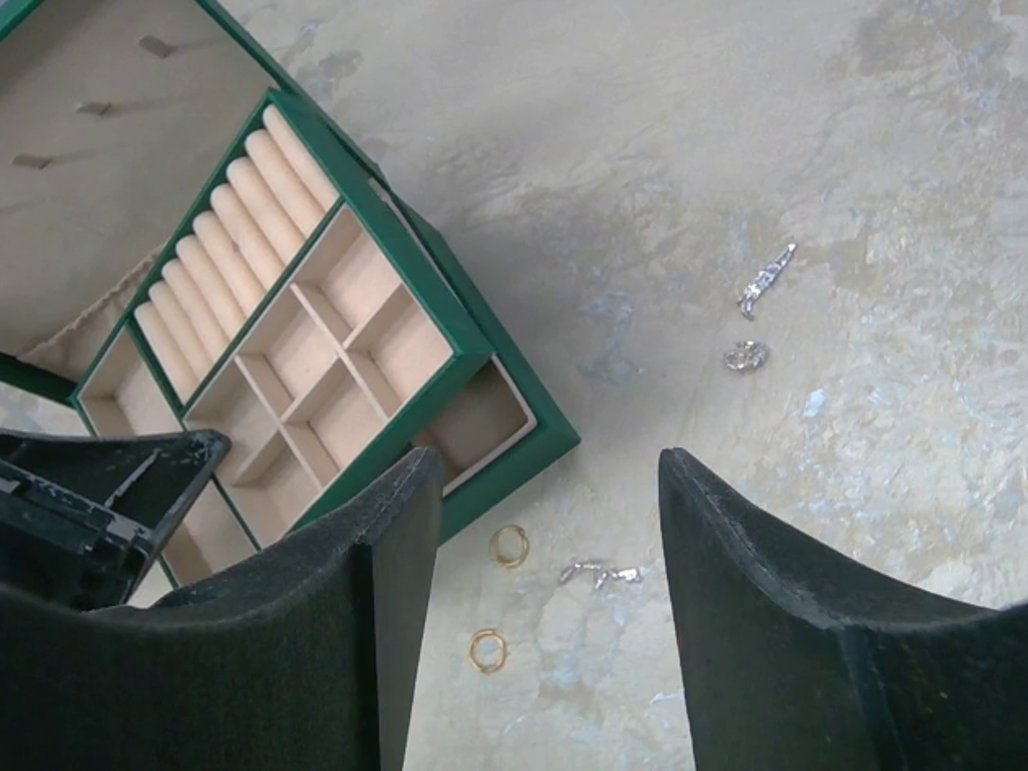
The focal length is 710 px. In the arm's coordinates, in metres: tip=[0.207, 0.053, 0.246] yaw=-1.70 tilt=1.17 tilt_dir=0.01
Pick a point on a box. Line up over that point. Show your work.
Box: at (178, 271)
Where the gripper would land: (697, 530)
Offset right in the image: about -0.229 m
Offset up in the image: about 0.122 m
Image right, in the arm's axes = (cos(yaw), sin(yaw)) = (cos(-1.70), sin(-1.70)) = (-0.129, -0.992)
Image up, in the arm's axes = (-sin(yaw), cos(yaw)) = (0.992, -0.129)
Move = offset right * image right + offset up * image up = -0.229 * (-0.129, -0.992) + 0.122 * (0.992, -0.129) = (0.151, 0.211) m
Target = tip + move = (0.207, 0.053) + (0.151, 0.211) = (0.358, 0.264) m
Distance to move = sqrt(0.151^2 + 0.211^2) = 0.259 m
Lined up to begin with (within 0.02 m)? 0.259 >= 0.02, so no
